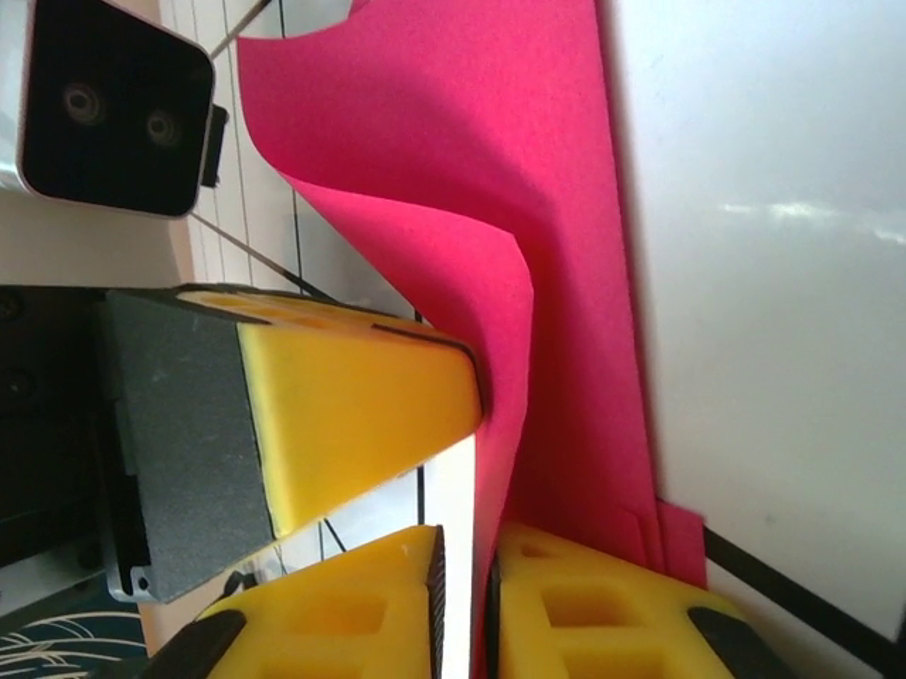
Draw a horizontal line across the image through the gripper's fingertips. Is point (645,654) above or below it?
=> below
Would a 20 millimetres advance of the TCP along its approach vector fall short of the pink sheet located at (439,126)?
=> yes
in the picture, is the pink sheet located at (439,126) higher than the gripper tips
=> yes
